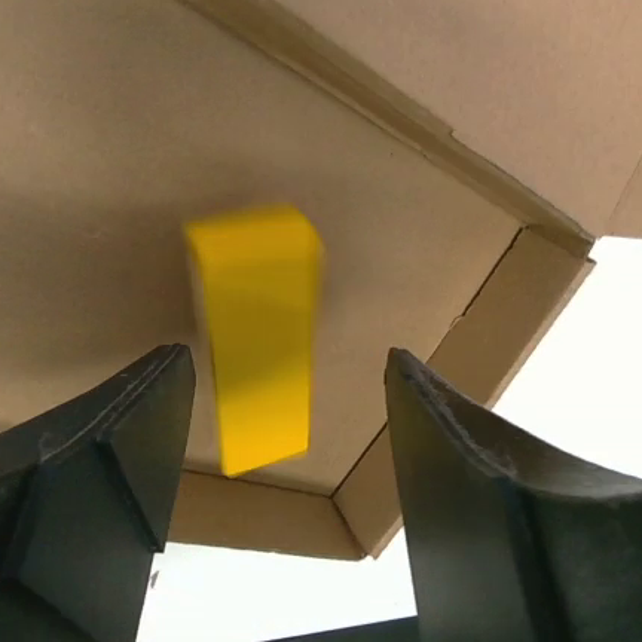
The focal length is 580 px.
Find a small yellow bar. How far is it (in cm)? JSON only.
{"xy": [257, 256], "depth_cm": 14.9}
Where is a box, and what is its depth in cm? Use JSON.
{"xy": [49, 95], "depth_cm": 13.3}
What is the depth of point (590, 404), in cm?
27.0
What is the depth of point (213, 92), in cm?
14.6
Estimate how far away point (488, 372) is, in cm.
19.5
